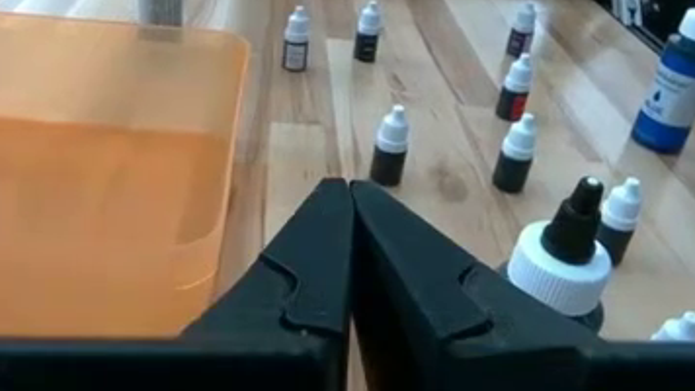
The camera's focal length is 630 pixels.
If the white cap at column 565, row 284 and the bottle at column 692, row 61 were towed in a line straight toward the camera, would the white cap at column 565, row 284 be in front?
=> yes
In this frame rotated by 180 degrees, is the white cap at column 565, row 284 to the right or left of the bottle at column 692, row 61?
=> right
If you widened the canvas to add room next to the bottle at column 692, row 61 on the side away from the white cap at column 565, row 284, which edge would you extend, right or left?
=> right
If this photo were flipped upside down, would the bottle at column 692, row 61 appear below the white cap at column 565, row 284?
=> yes
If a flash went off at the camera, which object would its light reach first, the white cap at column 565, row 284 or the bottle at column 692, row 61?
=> the white cap
